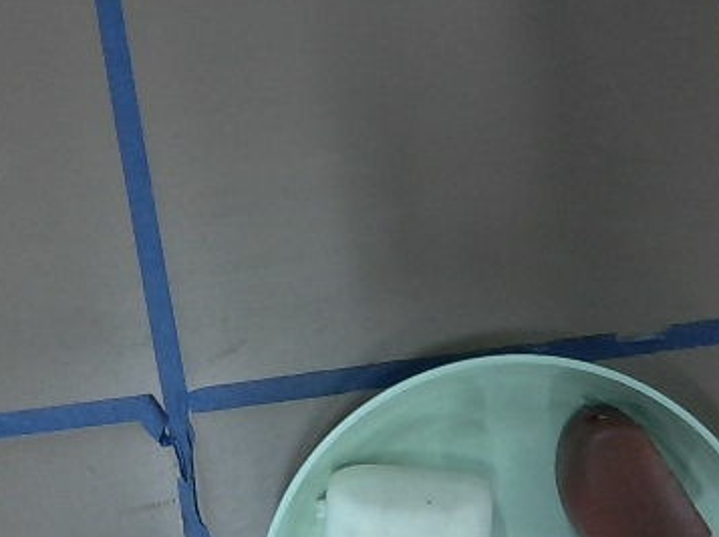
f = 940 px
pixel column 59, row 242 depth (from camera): 37.3 cm.
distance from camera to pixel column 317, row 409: 37.7 cm.
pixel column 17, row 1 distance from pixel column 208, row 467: 19.5 cm.
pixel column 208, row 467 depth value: 38.2 cm.
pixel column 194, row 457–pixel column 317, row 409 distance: 5.4 cm.
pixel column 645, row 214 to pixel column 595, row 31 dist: 7.3 cm.
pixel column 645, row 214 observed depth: 36.3 cm.
